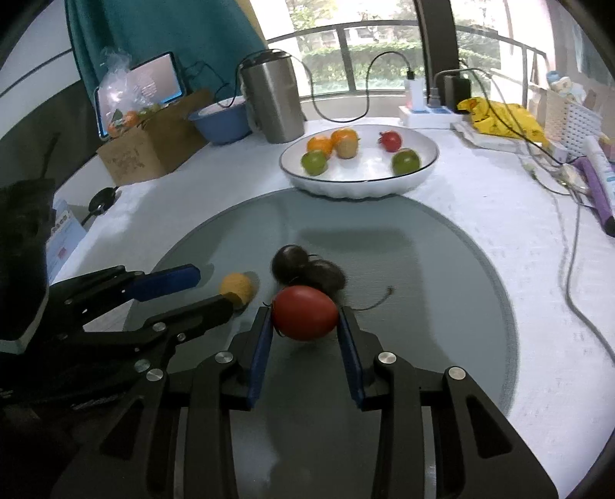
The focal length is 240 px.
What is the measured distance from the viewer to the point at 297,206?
0.765 feet

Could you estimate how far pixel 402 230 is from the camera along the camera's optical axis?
0.586ft

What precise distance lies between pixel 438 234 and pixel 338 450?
165mm

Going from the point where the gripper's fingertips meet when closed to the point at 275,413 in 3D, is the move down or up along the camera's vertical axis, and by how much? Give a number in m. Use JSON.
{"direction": "down", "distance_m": 0.053}

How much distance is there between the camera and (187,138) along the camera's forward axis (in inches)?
17.38

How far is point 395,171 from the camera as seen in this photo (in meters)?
0.214

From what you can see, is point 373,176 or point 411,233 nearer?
point 411,233

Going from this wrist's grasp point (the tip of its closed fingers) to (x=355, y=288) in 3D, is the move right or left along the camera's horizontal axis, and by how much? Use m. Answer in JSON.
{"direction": "right", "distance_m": 0.033}

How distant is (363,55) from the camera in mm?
1323

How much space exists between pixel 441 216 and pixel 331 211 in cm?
10.2

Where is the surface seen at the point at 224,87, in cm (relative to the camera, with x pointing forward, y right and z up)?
(49.0, -21.1, 43.1)

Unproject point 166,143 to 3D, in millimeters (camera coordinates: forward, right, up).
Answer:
(390, -283, 219)

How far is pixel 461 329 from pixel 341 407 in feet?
0.270

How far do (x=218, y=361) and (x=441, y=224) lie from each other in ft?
0.611

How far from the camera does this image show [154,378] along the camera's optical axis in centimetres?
5.9

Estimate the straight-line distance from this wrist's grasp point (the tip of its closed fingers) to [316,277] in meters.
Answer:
0.023

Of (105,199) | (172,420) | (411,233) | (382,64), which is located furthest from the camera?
(382,64)

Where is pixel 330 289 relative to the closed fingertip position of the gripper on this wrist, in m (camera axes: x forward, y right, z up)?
(0.009, 0.014, 0.013)

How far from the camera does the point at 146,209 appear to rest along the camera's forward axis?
329mm

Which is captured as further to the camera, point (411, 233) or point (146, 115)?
point (146, 115)

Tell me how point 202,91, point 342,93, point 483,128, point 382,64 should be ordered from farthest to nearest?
point 342,93 > point 382,64 > point 202,91 > point 483,128

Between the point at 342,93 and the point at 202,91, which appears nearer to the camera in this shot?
the point at 202,91

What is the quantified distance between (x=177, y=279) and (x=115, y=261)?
0.190 meters

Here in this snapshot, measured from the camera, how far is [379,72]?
141.6 centimetres

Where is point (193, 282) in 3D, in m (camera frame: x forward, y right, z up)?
(0.169, -0.087, -0.025)

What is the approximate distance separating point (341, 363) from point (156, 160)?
48.1 cm

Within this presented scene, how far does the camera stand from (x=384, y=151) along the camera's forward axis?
27.1 cm
